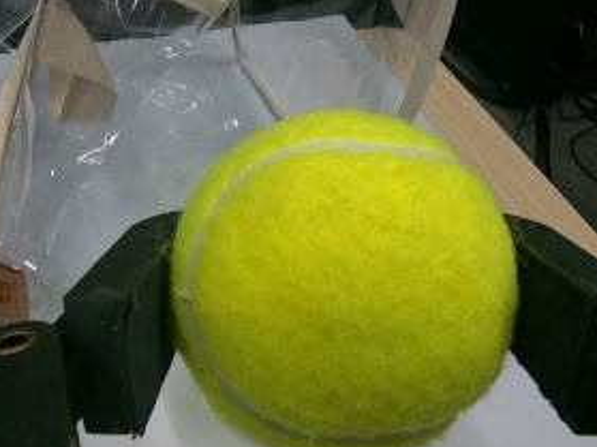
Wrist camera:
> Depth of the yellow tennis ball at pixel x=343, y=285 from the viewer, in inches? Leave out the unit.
2.8
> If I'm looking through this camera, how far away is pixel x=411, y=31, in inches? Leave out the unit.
9.2
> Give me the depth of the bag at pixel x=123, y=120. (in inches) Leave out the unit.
14.0
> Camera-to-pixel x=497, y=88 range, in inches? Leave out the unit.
62.5
